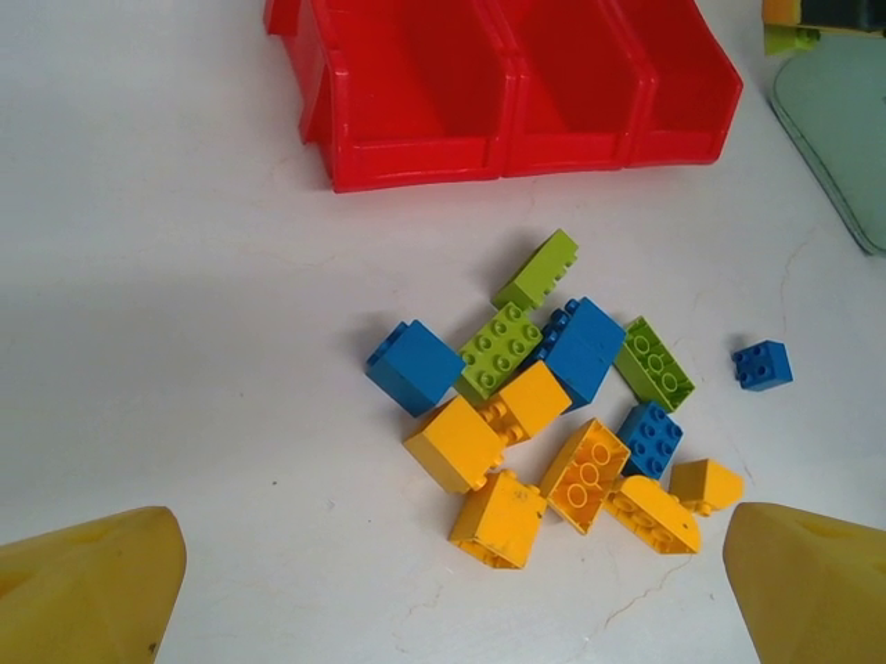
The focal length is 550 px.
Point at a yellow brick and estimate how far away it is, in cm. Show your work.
Location: (579, 477)
Endpoints: (556, 458), (611, 489)
Size in pixels = sqrt((611 - 556)^2 + (489 - 458)^2) = 63 px
Physical size: about 3.7 cm
Depth = focal length * physical size / size in pixels = 550 * 3.7 / 63 = 32.3 cm
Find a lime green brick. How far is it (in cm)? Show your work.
Location: (508, 338)
Endpoints: (475, 336), (511, 372)
Size in pixels = sqrt((511 - 475)^2 + (372 - 336)^2) = 51 px
Physical size: about 3.0 cm
Depth = focal length * physical size / size in pixels = 550 * 3.0 / 51 = 32.4 cm
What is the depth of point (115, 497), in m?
0.24
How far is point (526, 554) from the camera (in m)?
0.28
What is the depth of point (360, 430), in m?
0.29
